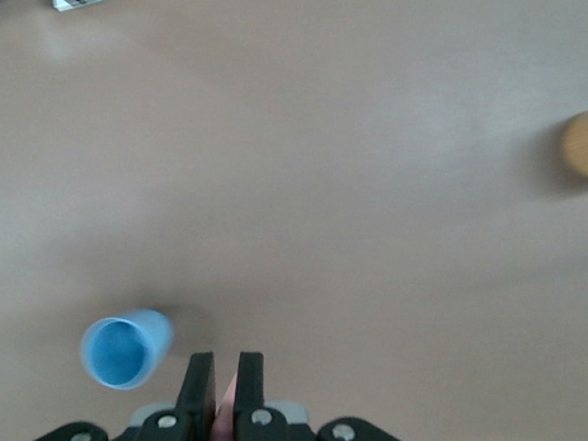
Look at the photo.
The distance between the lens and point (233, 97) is 0.619 m.
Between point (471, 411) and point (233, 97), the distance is 0.484 m.
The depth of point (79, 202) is 0.639 m.
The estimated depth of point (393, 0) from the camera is 0.599 m.
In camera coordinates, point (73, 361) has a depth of 0.650 m.
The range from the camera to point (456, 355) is 0.613 m.
